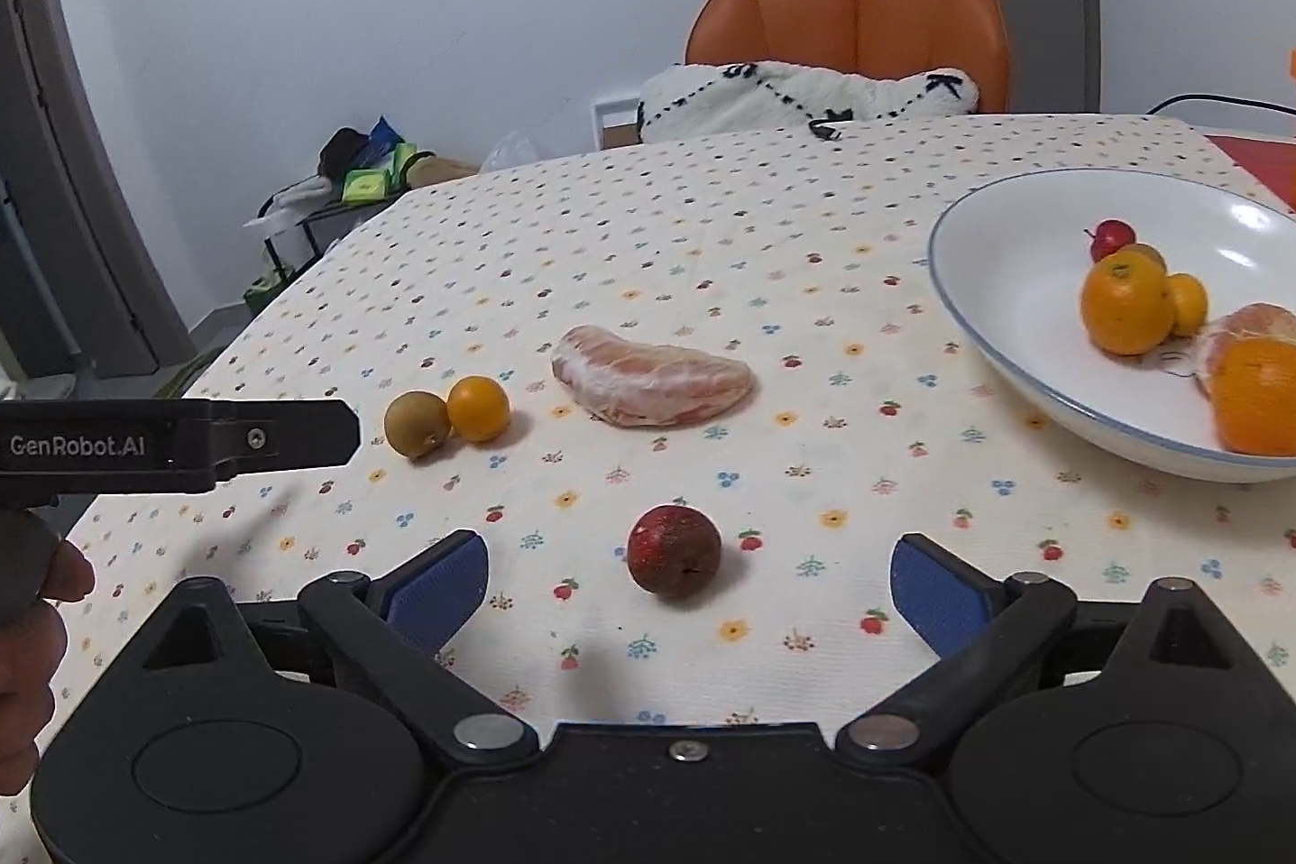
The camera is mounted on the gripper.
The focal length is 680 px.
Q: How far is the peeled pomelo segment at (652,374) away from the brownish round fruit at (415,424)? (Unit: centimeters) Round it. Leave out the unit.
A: 9
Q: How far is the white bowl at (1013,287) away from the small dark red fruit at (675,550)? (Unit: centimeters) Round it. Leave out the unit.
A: 18
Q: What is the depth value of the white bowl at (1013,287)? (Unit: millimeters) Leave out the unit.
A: 256
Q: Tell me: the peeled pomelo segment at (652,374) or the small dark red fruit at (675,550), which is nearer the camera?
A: small dark red fruit
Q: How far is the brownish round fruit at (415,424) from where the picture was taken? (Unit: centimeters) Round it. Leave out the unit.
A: 24
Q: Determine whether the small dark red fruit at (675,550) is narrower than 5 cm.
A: Yes
